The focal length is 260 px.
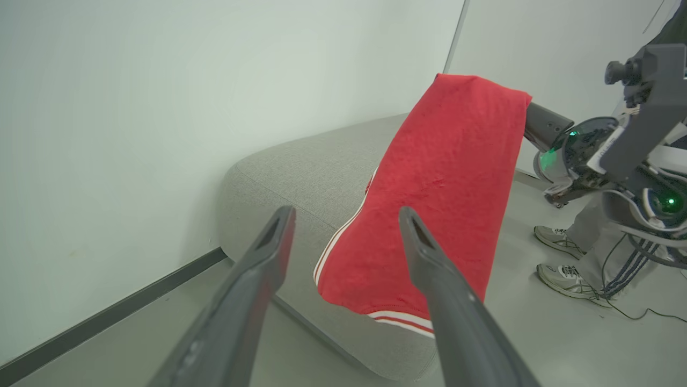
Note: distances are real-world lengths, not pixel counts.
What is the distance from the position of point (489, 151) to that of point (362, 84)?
822mm

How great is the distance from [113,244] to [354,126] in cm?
73.2

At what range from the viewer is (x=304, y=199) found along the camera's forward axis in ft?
1.582

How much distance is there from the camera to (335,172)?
0.541m

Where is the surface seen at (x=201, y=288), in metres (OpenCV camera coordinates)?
(-0.371, 0.213, 0.663)

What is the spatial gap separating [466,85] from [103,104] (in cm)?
50.4

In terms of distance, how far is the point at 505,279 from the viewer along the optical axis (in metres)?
0.886

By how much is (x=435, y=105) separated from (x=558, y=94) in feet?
5.475

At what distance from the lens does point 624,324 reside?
2.588 ft

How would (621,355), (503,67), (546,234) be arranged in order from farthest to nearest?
(503,67), (546,234), (621,355)

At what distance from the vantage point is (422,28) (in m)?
1.140

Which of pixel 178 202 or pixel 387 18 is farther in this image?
pixel 387 18

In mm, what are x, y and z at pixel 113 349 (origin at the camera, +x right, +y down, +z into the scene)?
(-473, 294, 505)

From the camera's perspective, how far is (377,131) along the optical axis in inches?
32.92

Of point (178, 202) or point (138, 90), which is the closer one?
point (138, 90)

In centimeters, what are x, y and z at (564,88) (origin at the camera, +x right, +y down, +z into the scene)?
(119.4, -63.5, 135.7)

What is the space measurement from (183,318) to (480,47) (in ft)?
6.132

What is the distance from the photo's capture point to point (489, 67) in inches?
58.57

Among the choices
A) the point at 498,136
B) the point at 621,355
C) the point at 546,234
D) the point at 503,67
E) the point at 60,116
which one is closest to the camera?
the point at 498,136

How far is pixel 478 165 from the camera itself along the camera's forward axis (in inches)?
8.69

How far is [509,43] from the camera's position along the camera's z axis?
4.577 ft

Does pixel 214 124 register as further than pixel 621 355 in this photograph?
No

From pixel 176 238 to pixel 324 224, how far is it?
388mm
